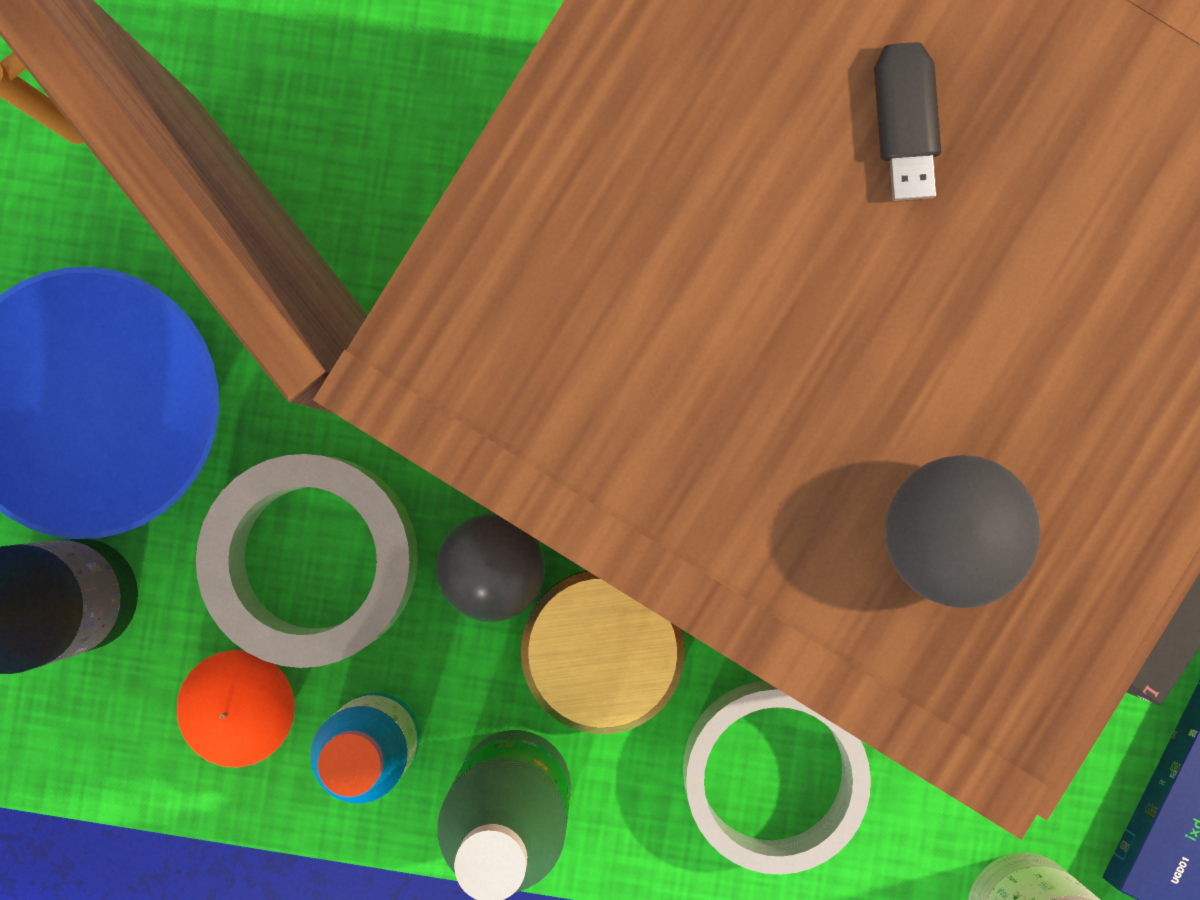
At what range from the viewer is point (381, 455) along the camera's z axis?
3.606 feet

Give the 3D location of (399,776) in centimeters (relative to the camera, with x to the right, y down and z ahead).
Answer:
(-9.9, 16.2, 101.7)

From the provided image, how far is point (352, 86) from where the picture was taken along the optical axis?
110.3 centimetres

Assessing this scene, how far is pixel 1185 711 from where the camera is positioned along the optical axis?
1.092m

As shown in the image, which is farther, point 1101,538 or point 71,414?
point 71,414

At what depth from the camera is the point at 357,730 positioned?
3.281ft

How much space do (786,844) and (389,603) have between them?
0.244 meters

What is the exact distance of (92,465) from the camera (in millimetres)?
1095

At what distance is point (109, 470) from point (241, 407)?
7.7 centimetres

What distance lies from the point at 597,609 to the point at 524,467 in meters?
0.472

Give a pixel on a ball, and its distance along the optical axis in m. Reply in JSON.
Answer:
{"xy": [962, 531], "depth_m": 0.555}

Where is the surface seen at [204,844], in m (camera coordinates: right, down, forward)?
(-0.335, 0.334, 1.741)

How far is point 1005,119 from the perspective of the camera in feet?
1.966

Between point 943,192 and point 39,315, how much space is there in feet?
2.046

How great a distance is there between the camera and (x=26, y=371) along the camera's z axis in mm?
1093

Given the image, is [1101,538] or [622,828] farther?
[622,828]

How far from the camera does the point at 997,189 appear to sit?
23.58 inches

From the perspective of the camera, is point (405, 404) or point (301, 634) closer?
point (405, 404)
